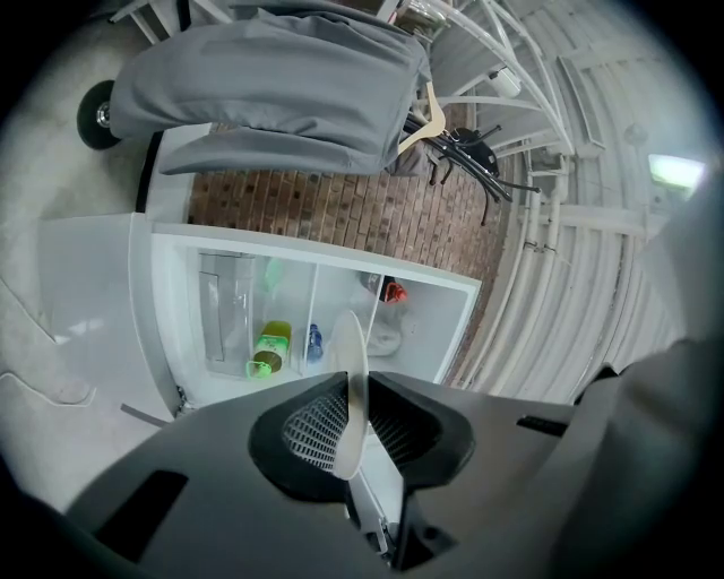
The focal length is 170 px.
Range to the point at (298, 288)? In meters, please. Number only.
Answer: 0.727
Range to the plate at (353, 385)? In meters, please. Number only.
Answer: 0.106
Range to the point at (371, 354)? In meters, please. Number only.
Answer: 0.704
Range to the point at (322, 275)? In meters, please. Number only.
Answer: 0.744
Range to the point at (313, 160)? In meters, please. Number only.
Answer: 0.340
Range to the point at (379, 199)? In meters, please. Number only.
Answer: 0.830
